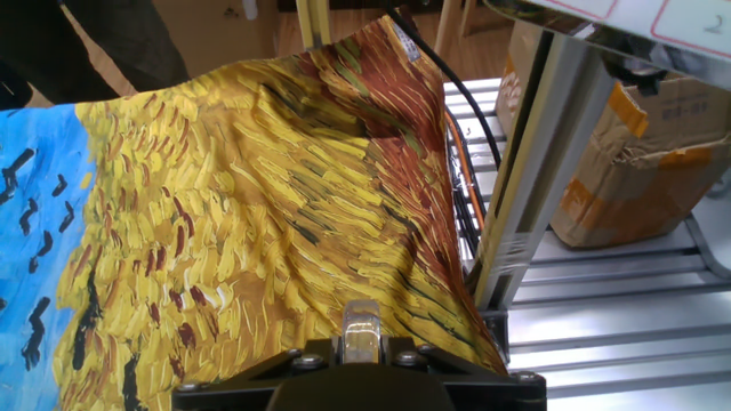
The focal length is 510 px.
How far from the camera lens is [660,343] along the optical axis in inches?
18.05

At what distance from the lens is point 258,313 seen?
48.1 centimetres

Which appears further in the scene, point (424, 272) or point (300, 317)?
point (424, 272)

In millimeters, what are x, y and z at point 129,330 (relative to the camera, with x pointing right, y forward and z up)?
(-220, 478, -119)

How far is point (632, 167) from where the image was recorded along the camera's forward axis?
0.403 metres

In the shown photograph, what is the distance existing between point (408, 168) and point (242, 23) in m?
1.278

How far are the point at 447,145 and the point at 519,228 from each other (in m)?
0.263

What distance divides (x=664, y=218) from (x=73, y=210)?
0.592 m

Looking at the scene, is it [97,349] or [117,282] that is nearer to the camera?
[97,349]

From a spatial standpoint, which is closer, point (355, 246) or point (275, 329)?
point (275, 329)

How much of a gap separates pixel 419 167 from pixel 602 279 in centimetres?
21.4

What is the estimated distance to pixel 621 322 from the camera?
0.470 meters

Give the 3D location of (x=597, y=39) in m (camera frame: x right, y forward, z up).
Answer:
(0.063, 0.142, 0.044)

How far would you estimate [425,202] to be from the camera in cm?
54.2

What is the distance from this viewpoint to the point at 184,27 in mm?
1640

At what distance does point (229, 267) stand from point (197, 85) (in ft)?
0.898

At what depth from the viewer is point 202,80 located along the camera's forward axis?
66.4cm

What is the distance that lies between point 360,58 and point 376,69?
0.022 metres

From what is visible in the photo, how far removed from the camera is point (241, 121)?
0.613 meters

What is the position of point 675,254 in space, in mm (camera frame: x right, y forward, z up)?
(299, 507, -52)

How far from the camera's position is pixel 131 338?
474 mm

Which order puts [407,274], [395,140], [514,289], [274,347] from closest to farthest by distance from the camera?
[514,289] < [274,347] < [407,274] < [395,140]

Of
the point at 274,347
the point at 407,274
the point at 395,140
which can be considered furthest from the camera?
the point at 395,140
